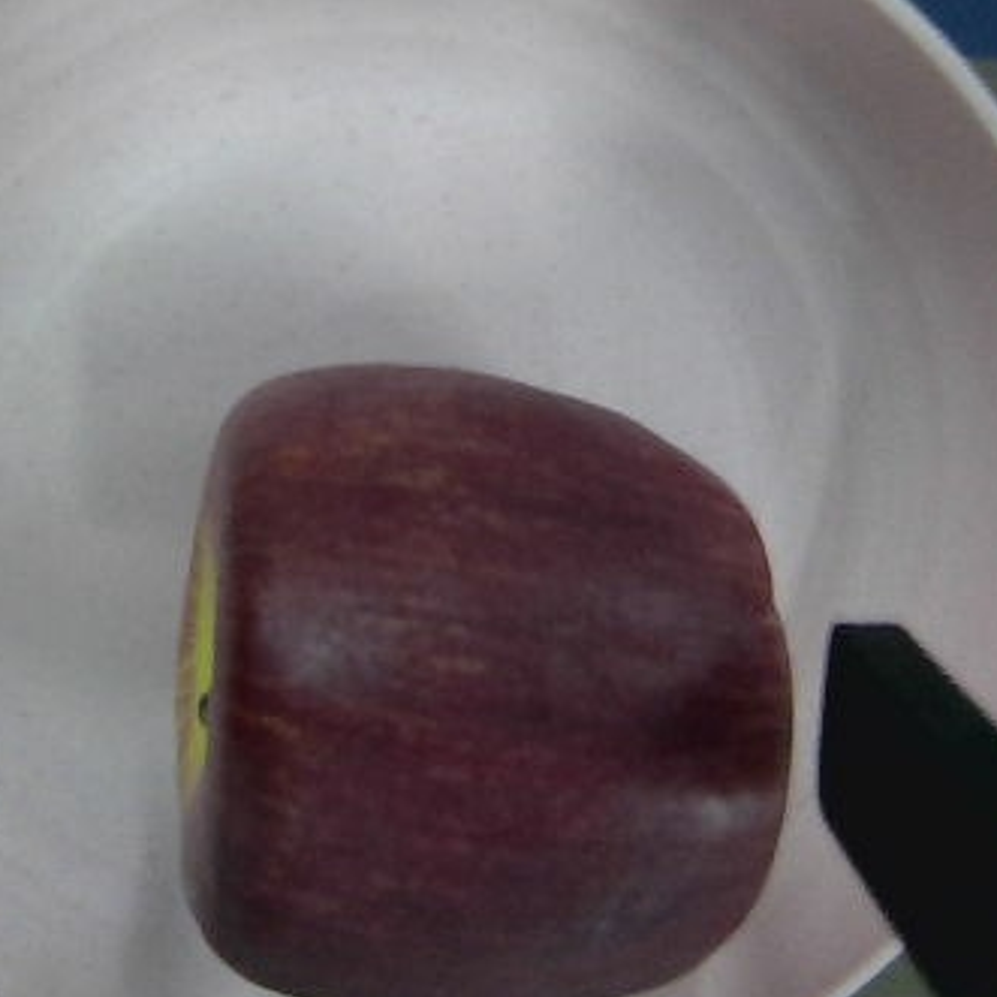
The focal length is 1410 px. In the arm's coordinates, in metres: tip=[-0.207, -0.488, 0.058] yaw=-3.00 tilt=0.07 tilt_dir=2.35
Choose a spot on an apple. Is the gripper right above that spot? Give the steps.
Apple: pixel (486, 685)
Going straight down, the gripper lands at: (393, 667)
Offset right in the image ≈ 0.007 m
Offset up in the image ≈ 0.009 m
Image right, in the arm's axes = (cos(yaw), sin(yaw)) = (cos(-3.00), sin(-3.00)) = (-0.990, -0.141)
Image up, in the arm's axes = (-sin(yaw), cos(yaw)) = (0.141, -0.990)
Move = offset right * image right + offset up * image up = 0.007 * (-0.990, -0.141) + 0.009 * (0.141, -0.990) = (-0.006, -0.010) m
Goal = tip + move = (-0.207, -0.488) + (-0.006, -0.010) = (-0.213, -0.498) m
Length of the move = sqrt((-0.006)^2 + (-0.010)^2) = 0.012 m
Lined up (within 0.02 m)? 0.012 < 0.02, so yes
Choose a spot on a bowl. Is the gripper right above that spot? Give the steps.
Bowl: pixel (384, 82)
Going straight down, the gripper lands at: (393, 667)
Offset right in the image ≈ 0.003 m
Offset up in the image ≈ 0.061 m
Image right, in the arm's axes = (cos(yaw), sin(yaw)) = (cos(-3.00), sin(-3.00)) = (-0.990, -0.141)
Image up, in the arm's axes = (-sin(yaw), cos(yaw)) = (0.141, -0.990)
Move = offset right * image right + offset up * image up = 0.003 * (-0.990, -0.141) + 0.061 * (0.141, -0.990) = (0.006, -0.061) m
Goal = tip + move = (-0.207, -0.488) + (0.006, -0.061) = (-0.201, -0.549) m
Length of the move = sqrt(0.006^2 + (-0.061)^2) = 0.061 m
Lined up (within 0.02 m)? 0.061 >= 0.02, so no
